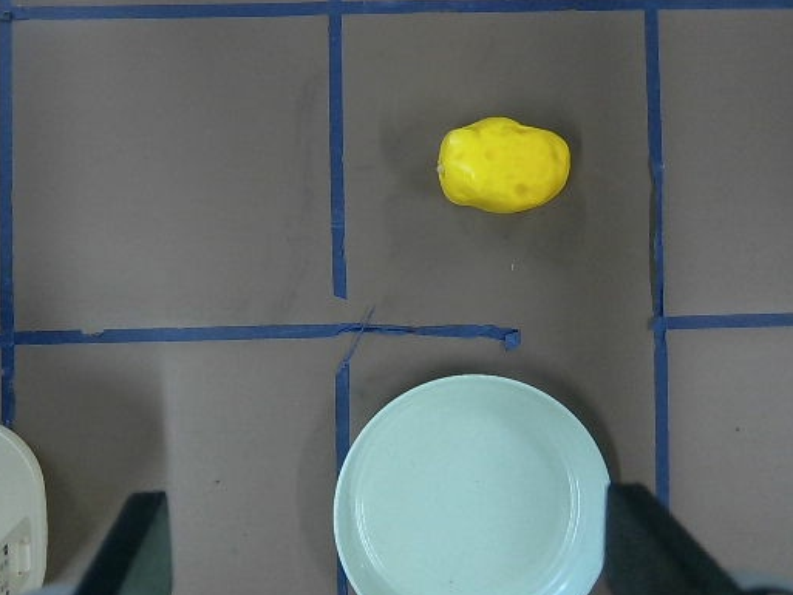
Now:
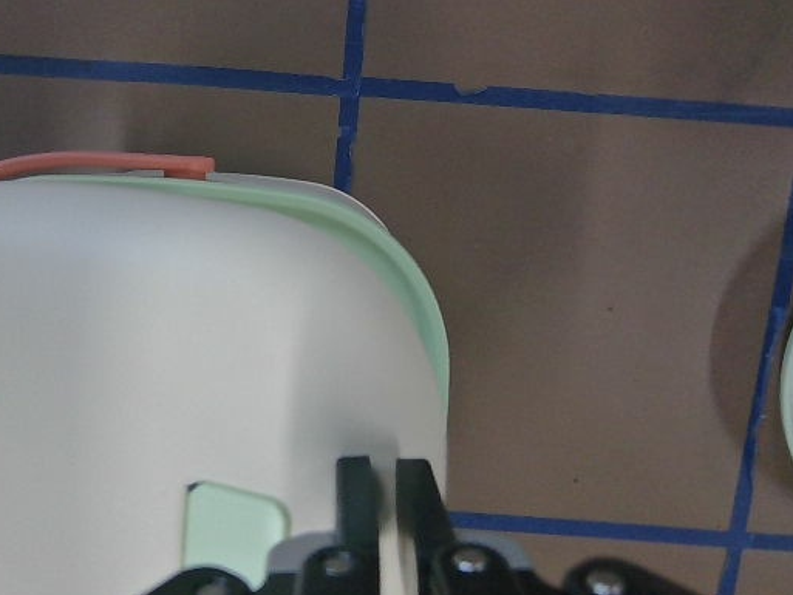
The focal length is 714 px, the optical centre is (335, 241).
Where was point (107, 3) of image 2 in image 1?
out of view
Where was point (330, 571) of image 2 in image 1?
on the gripper
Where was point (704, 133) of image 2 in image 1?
[264, 348]
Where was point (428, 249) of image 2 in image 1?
[76, 451]
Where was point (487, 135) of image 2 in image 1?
[109, 364]
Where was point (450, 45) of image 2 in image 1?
[75, 304]
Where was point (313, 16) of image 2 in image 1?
out of view
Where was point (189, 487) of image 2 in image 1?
out of view
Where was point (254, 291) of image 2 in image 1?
out of view
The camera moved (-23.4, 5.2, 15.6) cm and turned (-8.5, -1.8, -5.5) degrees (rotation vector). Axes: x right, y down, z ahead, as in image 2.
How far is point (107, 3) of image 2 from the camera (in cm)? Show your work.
Same point in image 1: out of view, so can't triangulate
Estimated depth ≈ 37.4 cm
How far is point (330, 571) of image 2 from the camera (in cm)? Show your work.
Same point in image 1: it moves with the camera, so can't triangulate
Estimated depth ≈ 11.2 cm
